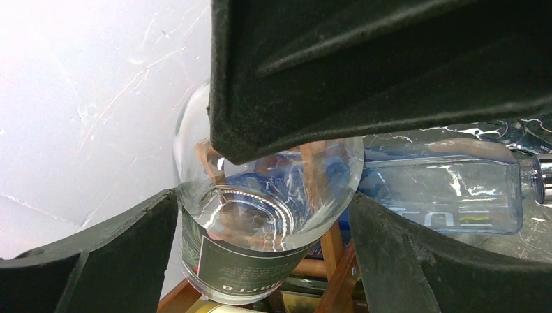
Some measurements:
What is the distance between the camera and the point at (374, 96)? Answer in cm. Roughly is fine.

Approximately 6 cm

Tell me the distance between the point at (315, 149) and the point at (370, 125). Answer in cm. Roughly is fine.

Approximately 5 cm

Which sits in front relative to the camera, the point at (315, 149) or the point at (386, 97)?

The point at (386, 97)

